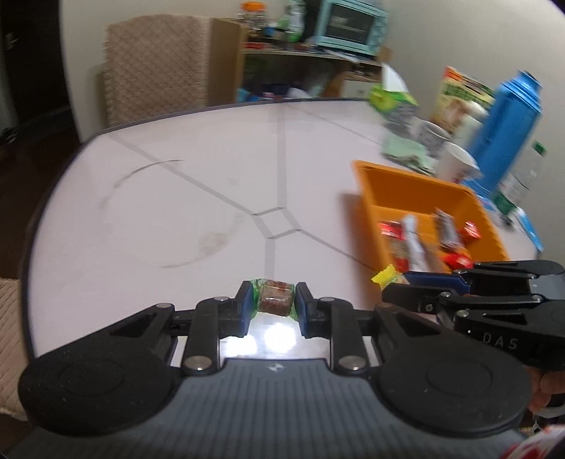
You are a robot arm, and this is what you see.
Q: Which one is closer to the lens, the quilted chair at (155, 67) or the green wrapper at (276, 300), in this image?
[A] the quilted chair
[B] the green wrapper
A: B
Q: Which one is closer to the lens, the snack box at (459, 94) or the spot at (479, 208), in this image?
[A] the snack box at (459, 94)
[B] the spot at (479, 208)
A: B
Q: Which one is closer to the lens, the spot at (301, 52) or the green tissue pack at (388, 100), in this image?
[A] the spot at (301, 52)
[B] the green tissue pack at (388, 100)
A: B
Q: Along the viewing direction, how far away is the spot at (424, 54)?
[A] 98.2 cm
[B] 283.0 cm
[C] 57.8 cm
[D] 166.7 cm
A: A
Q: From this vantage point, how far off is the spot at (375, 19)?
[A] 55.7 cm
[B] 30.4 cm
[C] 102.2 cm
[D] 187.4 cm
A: C
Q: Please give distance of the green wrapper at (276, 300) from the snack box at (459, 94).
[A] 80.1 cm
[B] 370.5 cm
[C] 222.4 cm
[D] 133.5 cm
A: A
